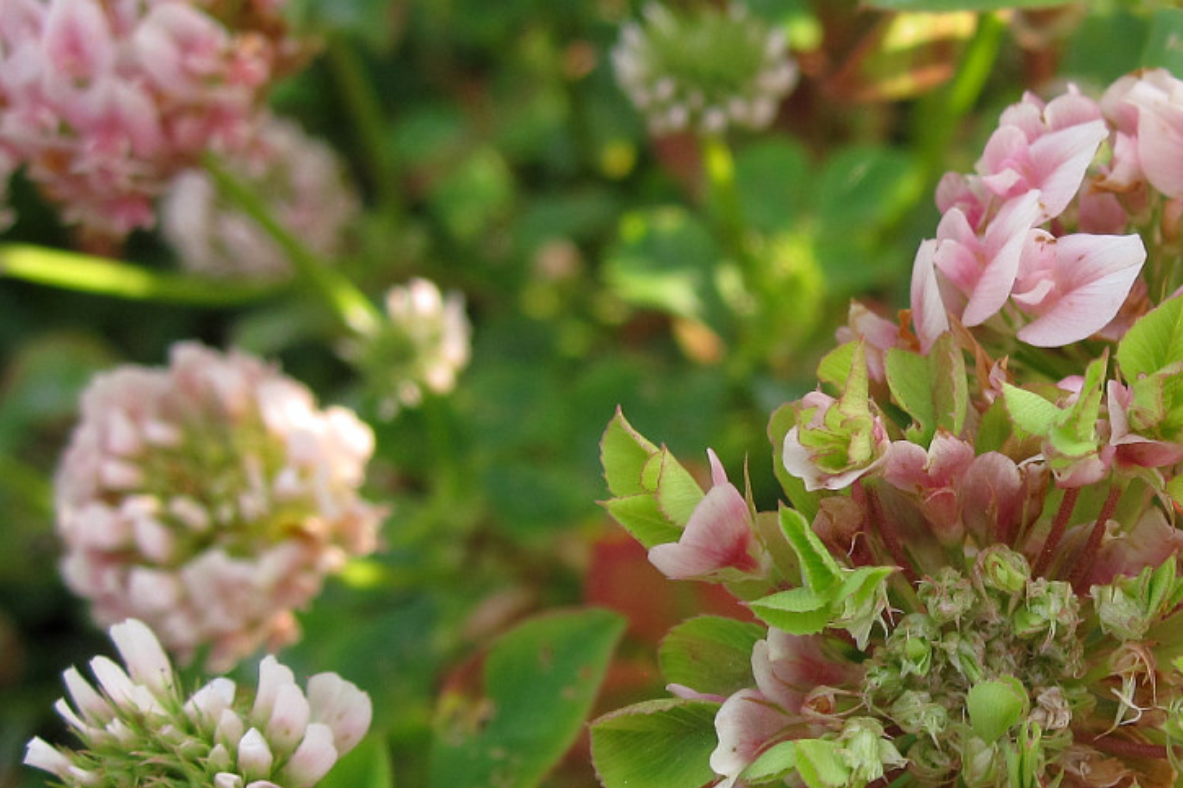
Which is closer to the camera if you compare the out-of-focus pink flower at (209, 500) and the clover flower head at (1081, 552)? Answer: clover flower head
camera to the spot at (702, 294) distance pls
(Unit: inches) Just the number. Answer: 5.6
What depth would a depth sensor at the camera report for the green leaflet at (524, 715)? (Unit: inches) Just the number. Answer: 4.2
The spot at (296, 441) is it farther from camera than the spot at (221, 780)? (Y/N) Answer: Y.
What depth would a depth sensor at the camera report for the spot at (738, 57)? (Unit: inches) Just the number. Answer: 5.1
